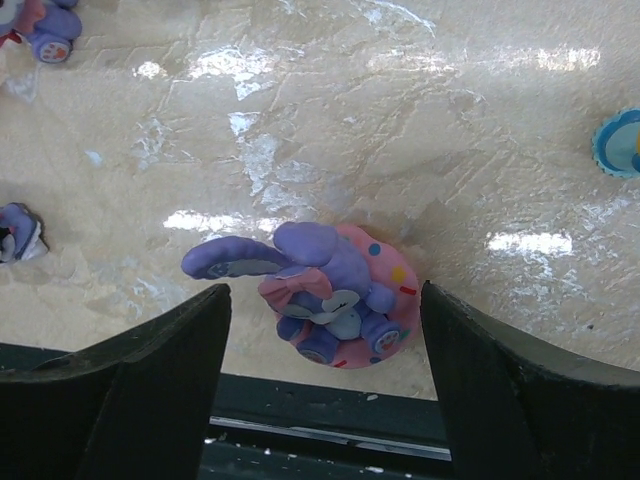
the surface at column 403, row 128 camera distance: 15 centimeters
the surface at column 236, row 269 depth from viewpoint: 10 centimeters
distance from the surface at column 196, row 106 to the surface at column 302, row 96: 5 centimeters
